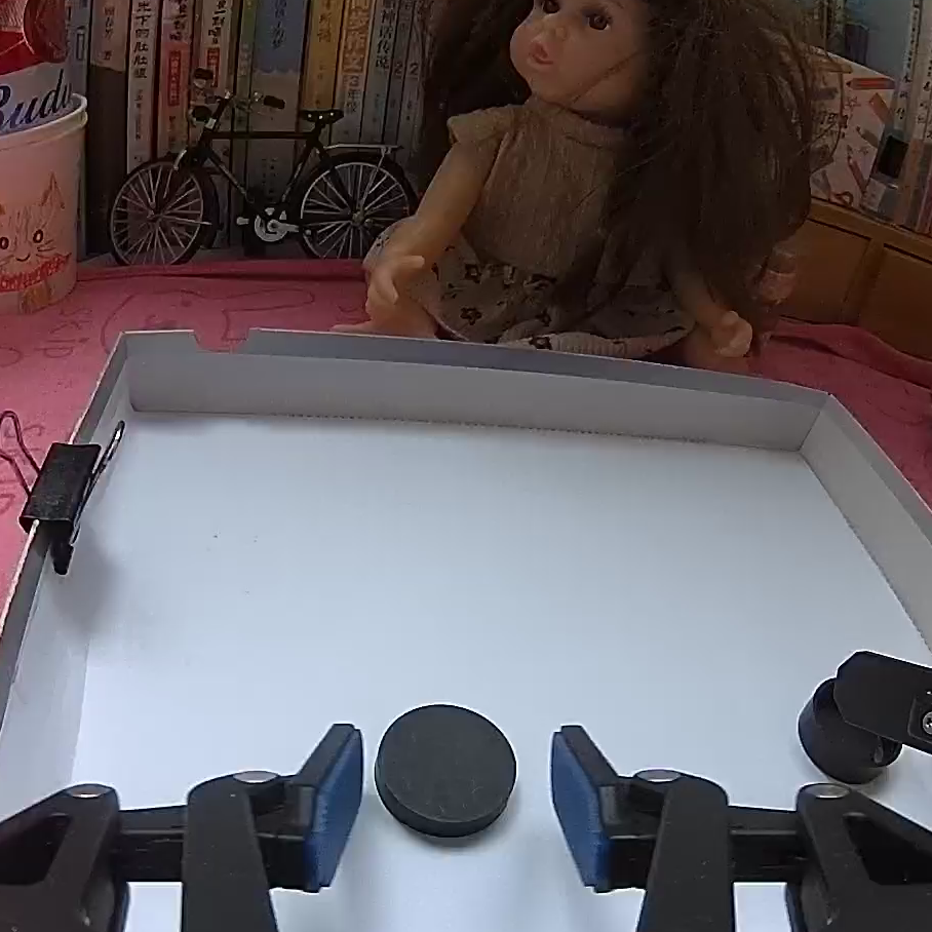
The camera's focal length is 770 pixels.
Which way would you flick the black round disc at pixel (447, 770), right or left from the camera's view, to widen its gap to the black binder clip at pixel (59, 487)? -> Right
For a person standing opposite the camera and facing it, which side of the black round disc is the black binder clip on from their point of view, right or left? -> Right
